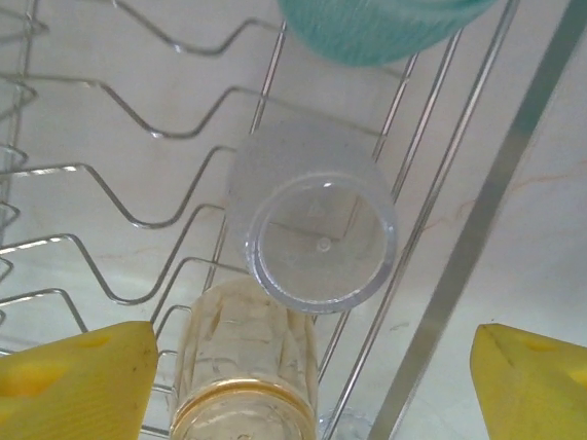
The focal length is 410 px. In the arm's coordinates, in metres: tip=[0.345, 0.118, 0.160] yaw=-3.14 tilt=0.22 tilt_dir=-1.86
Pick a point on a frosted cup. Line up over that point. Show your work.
Frosted cup: pixel (312, 210)
Going straight down, the gripper lands at: (305, 267)
Gap right in the image ~ 0.002 m
Gap up in the image ~ 0.019 m
Image right, in the arm's axes = (cos(yaw), sin(yaw)) = (cos(-3.14), sin(-3.14)) = (-1.000, -0.002)
Image up, in the arm's axes = (-sin(yaw), cos(yaw)) = (0.002, -1.000)
Move = gap right * image right + gap up * image up = 0.002 * (-1.000, -0.002) + 0.019 * (0.002, -1.000) = (-0.002, -0.019) m
Target = tip + move = (0.345, 0.118) + (-0.002, -0.019) = (0.343, 0.099) m
Length of the move = sqrt((-0.002)**2 + (-0.019)**2) = 0.019 m
Lined up already (within 0.02 m)? 0.019 < 0.02, so yes
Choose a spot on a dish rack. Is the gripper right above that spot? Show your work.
Dish rack: pixel (160, 302)
Going straight down, the gripper lands at: (305, 267)
Gap right in the image ~ -0.085 m
Gap up in the image ~ -0.070 m
Image right, in the arm's axes = (cos(yaw), sin(yaw)) = (cos(-3.14), sin(-3.14)) = (-1.000, -0.002)
Image up, in the arm's axes = (-sin(yaw), cos(yaw)) = (0.002, -1.000)
Move = gap right * image right + gap up * image up = -0.085 * (-1.000, -0.002) + (-0.070) * (0.002, -1.000) = (0.085, 0.070) m
Target = tip + move = (0.345, 0.118) + (0.085, 0.070) = (0.430, 0.188) m
Length of the move = sqrt(0.085**2 + 0.070**2) = 0.110 m
Lined up (within 0.02 m)? 0.110 >= 0.02, so no
